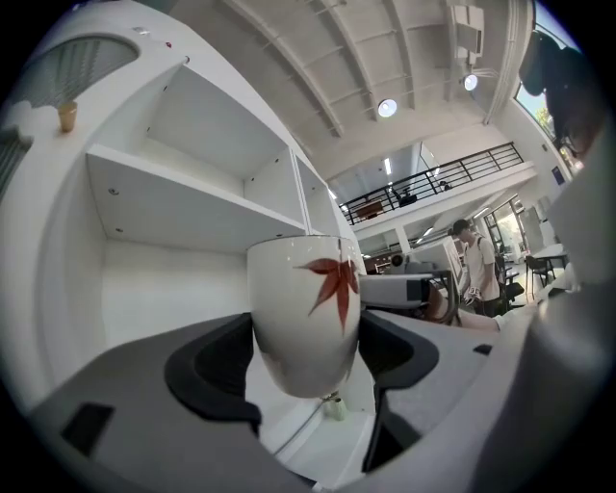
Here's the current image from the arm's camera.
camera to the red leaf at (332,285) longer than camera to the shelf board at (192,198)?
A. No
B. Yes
A. No
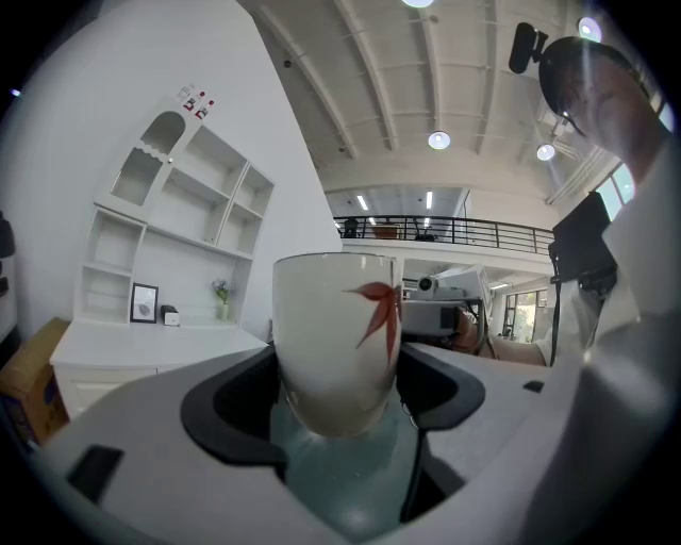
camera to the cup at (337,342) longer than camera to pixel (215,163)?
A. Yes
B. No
B. No
